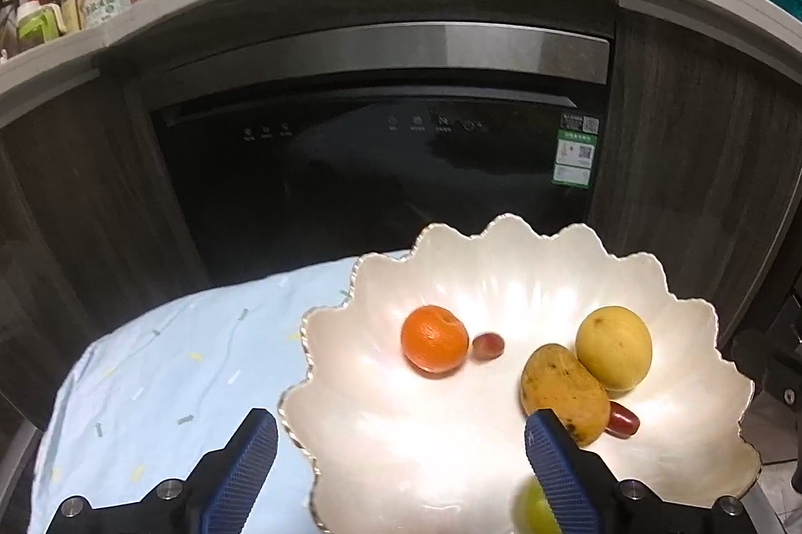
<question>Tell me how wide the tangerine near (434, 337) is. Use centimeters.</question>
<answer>4.7</answer>
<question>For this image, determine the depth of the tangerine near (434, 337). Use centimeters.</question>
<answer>24.0</answer>
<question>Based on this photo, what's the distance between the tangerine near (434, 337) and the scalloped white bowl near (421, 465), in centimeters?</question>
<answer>8.1</answer>
